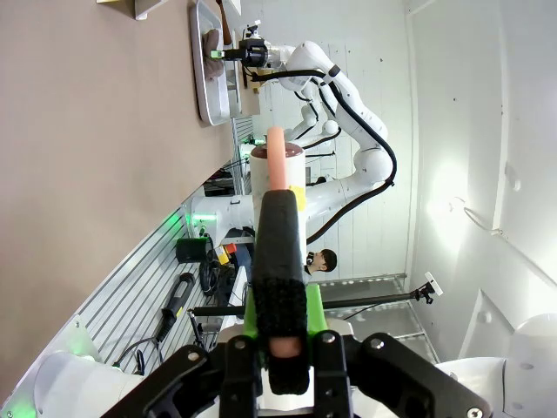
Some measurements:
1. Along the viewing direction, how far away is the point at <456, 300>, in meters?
2.977 m
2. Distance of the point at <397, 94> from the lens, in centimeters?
379.3 cm
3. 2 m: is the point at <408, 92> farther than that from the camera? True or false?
true
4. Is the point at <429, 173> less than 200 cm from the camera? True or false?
false
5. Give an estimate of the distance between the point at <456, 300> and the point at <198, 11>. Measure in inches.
133.1 in
